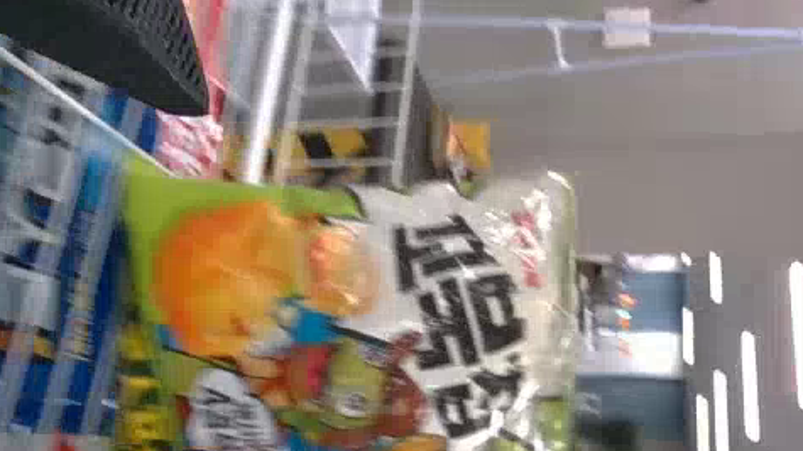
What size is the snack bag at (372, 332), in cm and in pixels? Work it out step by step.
True size: about 19.8 cm
Endpoints: (140, 328), (572, 337)
Size in pixels = sqrt((572 - 140)^2 + (337 - 328)^2) = 432 px
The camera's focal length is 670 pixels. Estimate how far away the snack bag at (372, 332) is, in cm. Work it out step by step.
Distance = focal length * true size / size in pixels = 670 * 19.8 / 432 = 30.7 cm
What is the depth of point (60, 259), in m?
0.326
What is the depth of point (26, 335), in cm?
31.6
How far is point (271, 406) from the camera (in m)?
0.286
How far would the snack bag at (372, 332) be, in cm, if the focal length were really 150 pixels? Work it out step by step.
Distance = focal length * true size / size in pixels = 150 * 19.8 / 432 = 6.9 cm
